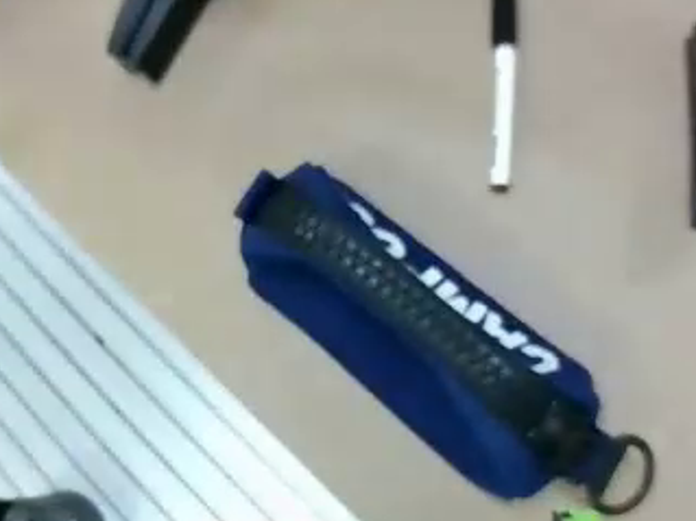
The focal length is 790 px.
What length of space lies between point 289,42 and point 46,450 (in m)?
0.398

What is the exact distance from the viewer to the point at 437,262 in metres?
0.451

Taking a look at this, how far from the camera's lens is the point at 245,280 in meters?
0.479

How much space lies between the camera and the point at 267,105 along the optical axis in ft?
1.642

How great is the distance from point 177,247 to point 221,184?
0.048 metres

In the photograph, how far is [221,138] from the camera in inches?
19.77

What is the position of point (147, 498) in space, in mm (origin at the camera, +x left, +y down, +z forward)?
(162, 192, 609)

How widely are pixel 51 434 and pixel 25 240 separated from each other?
0.589 ft

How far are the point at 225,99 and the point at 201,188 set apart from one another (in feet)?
0.203

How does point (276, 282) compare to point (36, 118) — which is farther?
point (36, 118)

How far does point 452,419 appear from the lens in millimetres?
412

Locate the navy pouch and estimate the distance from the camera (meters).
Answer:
(420,323), 0.365 meters

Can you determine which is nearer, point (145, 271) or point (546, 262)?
point (546, 262)

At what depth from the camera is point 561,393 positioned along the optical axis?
35.0 centimetres

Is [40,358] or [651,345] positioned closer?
[651,345]

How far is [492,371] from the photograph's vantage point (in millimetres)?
355

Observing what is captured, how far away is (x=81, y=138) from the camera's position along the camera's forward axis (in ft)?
1.721

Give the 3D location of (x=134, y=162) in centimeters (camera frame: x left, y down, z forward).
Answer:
(14.0, -6.7, 51.2)
